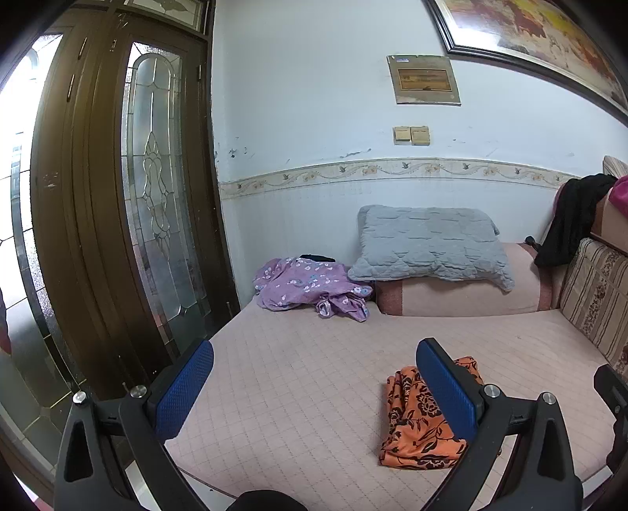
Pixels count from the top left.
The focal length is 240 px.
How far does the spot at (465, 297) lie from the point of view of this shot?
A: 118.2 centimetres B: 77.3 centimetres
B: 77.3 centimetres
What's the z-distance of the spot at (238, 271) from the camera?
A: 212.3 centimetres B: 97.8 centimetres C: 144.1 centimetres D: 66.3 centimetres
C: 144.1 centimetres
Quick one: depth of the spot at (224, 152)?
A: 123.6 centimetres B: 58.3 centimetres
A: 123.6 centimetres
